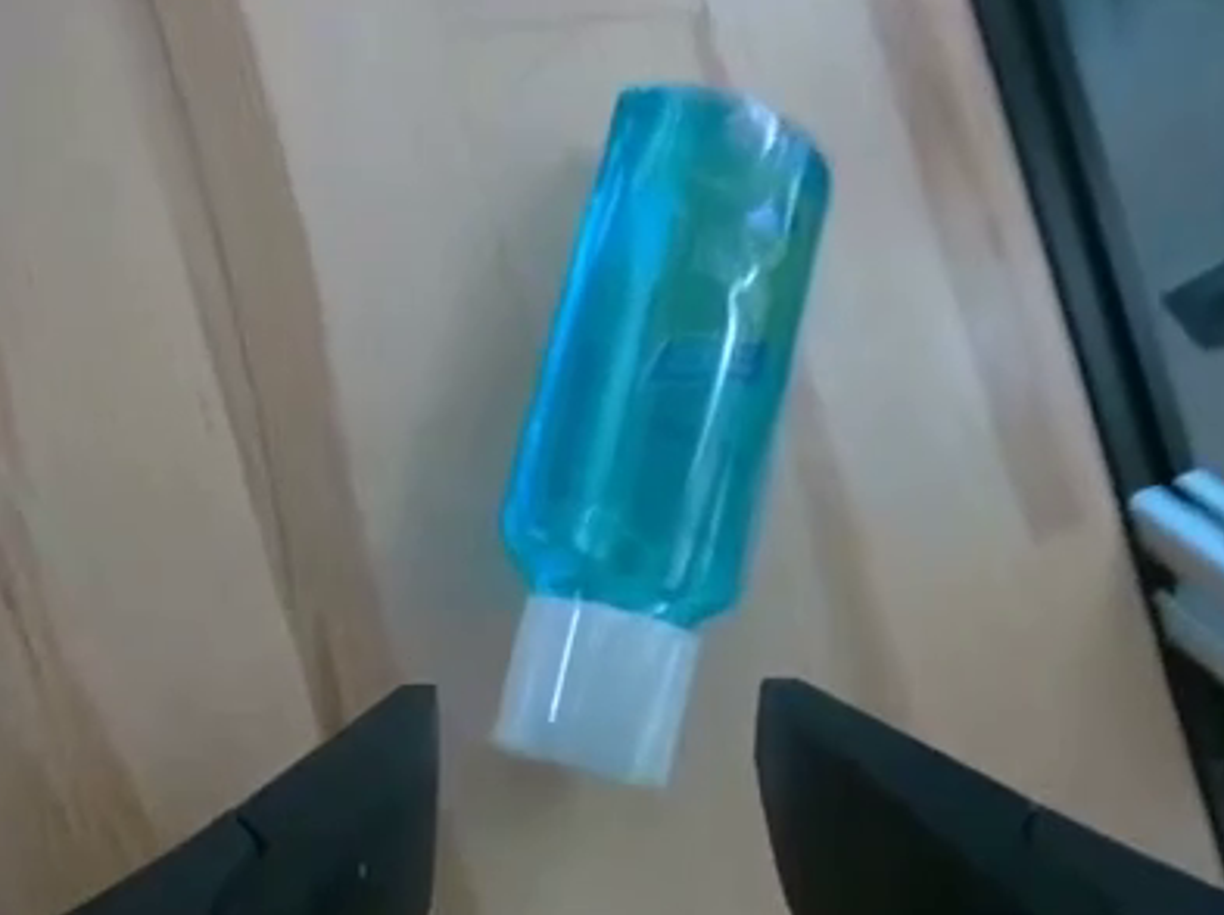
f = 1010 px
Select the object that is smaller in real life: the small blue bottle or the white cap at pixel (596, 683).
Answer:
the white cap
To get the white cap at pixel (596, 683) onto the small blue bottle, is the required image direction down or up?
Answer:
up
